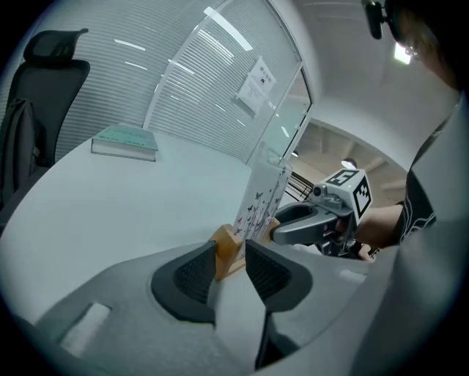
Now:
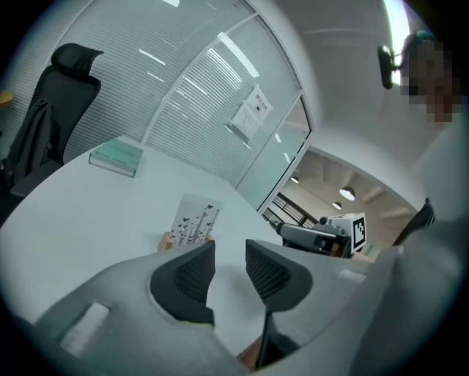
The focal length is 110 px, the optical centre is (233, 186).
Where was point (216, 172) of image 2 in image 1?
[225, 151]
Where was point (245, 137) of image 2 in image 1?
[251, 111]
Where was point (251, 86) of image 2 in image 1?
[254, 58]
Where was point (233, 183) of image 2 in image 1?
[243, 160]
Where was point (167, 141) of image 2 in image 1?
[172, 123]
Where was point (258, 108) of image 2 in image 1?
[262, 80]
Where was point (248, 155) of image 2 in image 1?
[255, 130]
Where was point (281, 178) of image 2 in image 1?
[285, 152]
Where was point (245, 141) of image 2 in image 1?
[252, 115]
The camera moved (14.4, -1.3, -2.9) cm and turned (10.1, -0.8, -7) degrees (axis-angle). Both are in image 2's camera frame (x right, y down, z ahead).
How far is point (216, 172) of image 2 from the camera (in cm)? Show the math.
In image 1: (225, 151)
Lens distortion: small
Without the rotation = (225, 151) rotated by (-10.1, 0.8, 7) degrees = (230, 171)
Parallax in x = 230 - 216 = 14 px
Pixels from centre = 230 - 233 = -3 px
Depth = (focal length * move right - pixels from centre * move ahead) / parallax = (110 * 14.4 - (-3) * (-2.9)) / 14 = (1584 - 8.7) / 14 = 1575.3 / 14 = 112.5 cm
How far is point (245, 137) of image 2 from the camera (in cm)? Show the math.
In image 1: (251, 111)
Lens distortion: too large to triangulate
Depth ~ 109.6 cm
